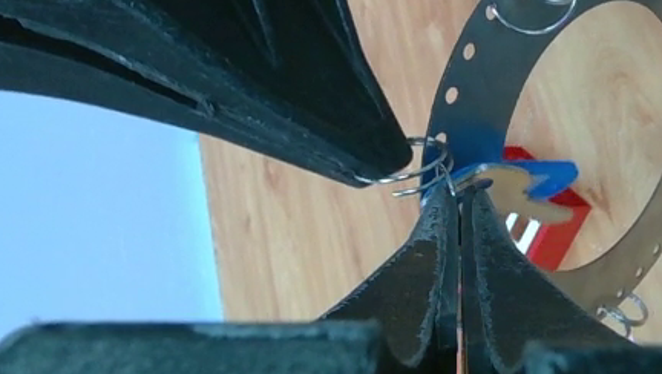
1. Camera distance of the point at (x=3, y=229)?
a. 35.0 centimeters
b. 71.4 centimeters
b. 71.4 centimeters
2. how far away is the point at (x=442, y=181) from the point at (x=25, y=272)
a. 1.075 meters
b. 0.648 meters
b. 0.648 meters
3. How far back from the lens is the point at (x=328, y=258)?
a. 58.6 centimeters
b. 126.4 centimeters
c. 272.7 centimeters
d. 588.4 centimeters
a. 58.6 centimeters
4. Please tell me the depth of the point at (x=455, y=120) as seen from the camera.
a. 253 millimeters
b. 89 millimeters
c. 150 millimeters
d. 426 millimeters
c. 150 millimeters
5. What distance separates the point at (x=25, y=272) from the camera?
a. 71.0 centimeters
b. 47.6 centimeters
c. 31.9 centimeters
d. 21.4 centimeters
a. 71.0 centimeters
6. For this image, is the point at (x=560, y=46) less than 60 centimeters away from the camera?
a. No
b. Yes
b. Yes
